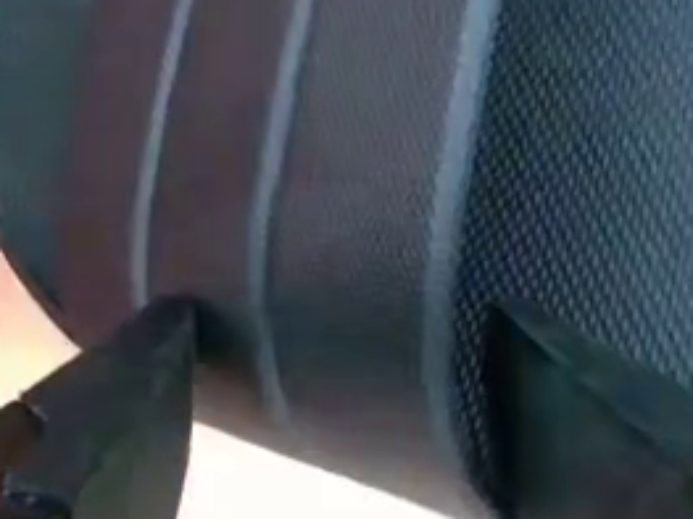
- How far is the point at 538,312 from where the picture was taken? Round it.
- about 11 centimeters
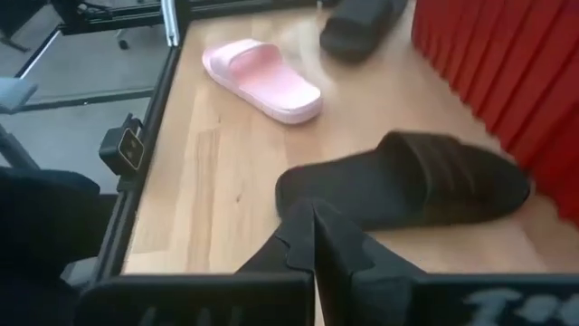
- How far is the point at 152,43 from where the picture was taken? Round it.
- about 246 centimeters
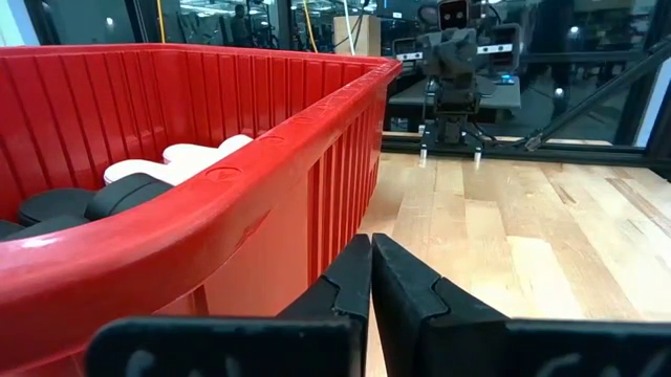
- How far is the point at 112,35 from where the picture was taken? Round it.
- about 409 centimeters
